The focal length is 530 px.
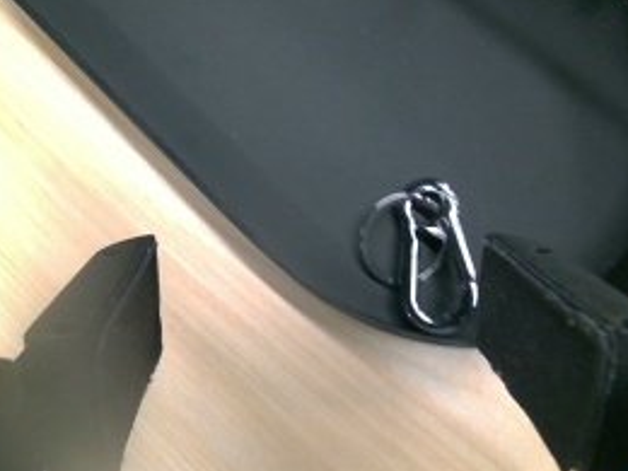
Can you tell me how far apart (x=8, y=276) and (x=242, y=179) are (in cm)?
8.8

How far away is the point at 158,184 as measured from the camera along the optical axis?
177 mm

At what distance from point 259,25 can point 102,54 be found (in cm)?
5.7

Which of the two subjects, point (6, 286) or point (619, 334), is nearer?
point (619, 334)

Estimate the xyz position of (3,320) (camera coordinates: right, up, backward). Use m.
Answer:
(-0.106, -0.029, -0.171)

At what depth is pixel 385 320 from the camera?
17.3cm

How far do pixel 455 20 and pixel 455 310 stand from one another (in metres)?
0.099

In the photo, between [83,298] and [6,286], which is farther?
[6,286]

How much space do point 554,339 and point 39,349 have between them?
0.235ft

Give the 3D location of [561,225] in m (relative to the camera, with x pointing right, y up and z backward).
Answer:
(0.080, 0.003, -0.178)

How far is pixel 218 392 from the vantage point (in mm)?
170

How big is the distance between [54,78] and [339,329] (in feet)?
0.438

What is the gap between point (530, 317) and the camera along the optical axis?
8.6 cm

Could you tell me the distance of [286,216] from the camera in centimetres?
17.6

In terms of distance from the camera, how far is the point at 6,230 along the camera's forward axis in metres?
0.175

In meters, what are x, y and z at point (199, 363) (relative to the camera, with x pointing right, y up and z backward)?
(-0.038, -0.042, -0.171)

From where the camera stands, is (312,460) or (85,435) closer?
(85,435)

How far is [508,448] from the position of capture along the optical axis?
0.171 meters

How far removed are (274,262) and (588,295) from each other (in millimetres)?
108

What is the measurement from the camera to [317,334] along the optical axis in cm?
17.3

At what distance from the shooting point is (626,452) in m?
0.073
